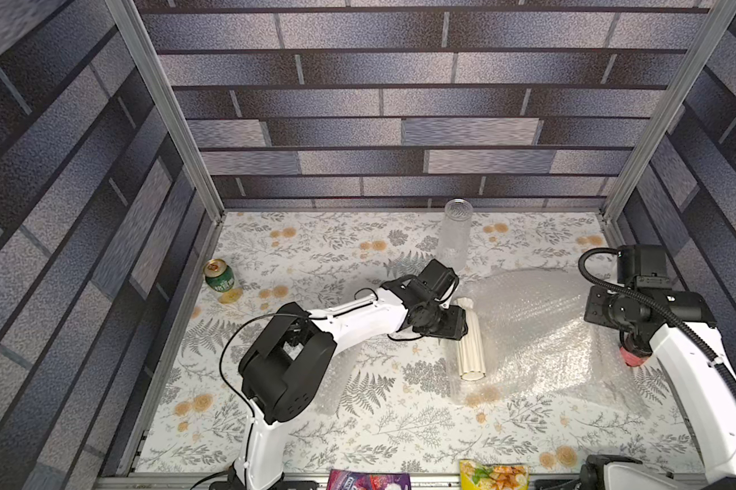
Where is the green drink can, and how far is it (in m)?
(219, 276), 0.953 m
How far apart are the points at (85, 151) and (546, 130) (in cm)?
102.2
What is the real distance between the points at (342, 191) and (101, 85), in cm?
61.9
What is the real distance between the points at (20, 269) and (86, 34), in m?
0.439
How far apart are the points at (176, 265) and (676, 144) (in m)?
1.280
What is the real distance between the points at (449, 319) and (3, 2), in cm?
86.0
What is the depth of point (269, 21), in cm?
86.1
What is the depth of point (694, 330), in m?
0.505
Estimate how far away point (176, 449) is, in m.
0.818
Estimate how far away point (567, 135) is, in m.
1.088
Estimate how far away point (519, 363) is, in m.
0.870
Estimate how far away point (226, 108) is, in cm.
101.4
